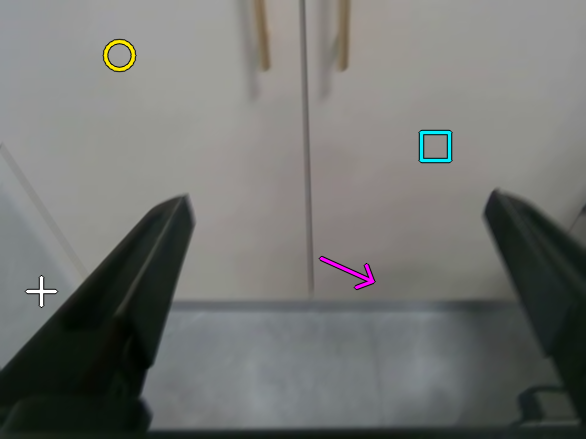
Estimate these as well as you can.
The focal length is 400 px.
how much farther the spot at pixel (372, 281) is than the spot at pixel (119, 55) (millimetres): 240
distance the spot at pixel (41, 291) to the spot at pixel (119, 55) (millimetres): 402
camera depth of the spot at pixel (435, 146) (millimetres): 469
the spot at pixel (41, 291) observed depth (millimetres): 614
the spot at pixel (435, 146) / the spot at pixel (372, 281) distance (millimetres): 263
